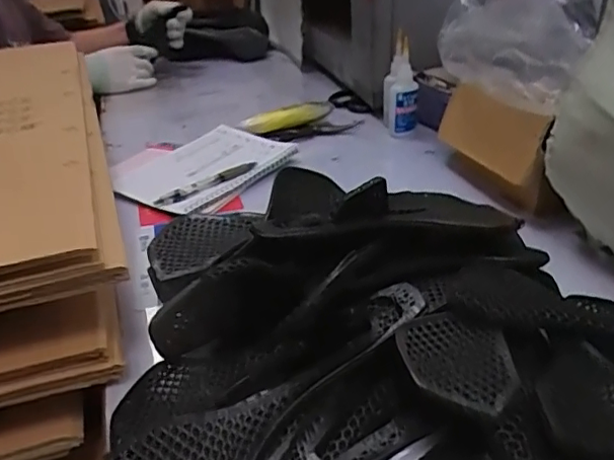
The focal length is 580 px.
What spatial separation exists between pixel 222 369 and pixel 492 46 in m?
0.414

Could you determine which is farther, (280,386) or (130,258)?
(130,258)

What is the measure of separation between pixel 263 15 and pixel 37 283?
0.911 m

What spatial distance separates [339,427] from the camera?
35.0 centimetres

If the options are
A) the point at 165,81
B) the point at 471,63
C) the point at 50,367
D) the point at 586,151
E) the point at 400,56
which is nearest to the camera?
the point at 50,367

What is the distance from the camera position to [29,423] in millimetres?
423

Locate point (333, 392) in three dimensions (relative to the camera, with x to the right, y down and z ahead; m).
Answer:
(0.017, 0.102, 0.362)

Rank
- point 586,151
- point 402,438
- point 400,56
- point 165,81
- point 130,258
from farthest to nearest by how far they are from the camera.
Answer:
point 165,81 > point 400,56 > point 130,258 > point 586,151 > point 402,438

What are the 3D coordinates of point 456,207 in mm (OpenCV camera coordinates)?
(168, -26, 651)

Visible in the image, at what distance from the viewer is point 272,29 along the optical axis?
1.128m

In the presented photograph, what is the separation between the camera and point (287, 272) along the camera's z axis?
0.434 meters

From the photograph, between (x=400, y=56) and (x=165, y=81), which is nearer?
(x=400, y=56)

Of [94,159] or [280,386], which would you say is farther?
[94,159]

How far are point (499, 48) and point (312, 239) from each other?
0.301 m

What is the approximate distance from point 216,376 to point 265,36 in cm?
89.3

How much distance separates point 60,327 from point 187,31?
0.836m

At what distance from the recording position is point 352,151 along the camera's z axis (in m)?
0.771

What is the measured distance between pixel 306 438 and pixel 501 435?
11.0 cm

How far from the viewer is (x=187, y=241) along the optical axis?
1.575ft

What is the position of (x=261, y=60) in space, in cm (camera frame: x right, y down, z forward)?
(-9.1, -34.2, 116.4)

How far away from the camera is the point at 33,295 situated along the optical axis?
1.237ft

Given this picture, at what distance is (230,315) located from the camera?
432 mm

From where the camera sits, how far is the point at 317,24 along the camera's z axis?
99.5 cm
